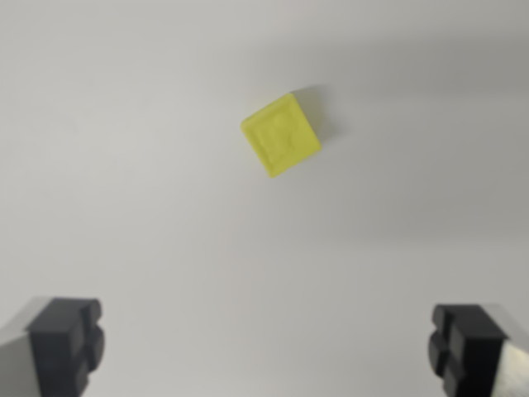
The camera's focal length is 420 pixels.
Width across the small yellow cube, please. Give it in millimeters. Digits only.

52

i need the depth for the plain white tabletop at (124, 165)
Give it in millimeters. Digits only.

425

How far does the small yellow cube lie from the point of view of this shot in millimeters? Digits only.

364

